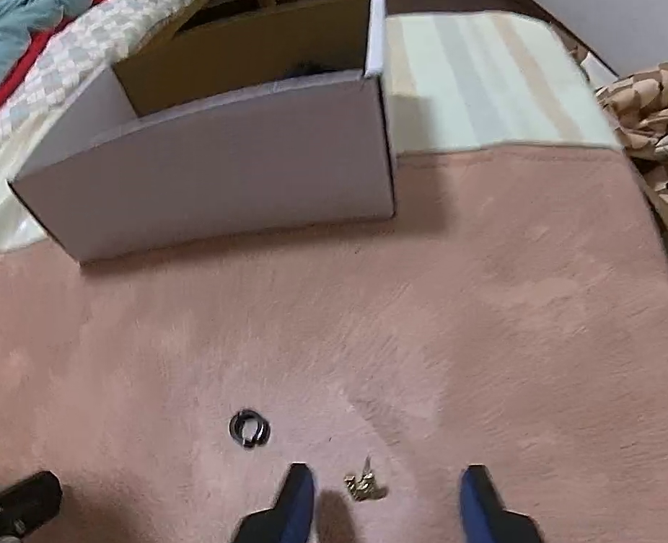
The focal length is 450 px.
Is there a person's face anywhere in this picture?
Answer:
No, there isn't.
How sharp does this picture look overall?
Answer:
The picture is a little soft and grainy, with fine details slightly blurred.
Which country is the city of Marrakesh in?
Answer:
Marrakesh is in Morocco.
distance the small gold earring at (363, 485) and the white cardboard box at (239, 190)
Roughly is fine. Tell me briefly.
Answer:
Straight line: 127 millimeters.
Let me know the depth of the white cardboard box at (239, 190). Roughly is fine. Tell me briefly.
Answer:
The camera is 186 millimeters from the white cardboard box at (239, 190).
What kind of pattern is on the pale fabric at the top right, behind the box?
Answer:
Stripes
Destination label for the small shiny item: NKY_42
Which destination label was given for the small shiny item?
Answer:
NKY_42
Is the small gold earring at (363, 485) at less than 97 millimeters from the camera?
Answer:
No.
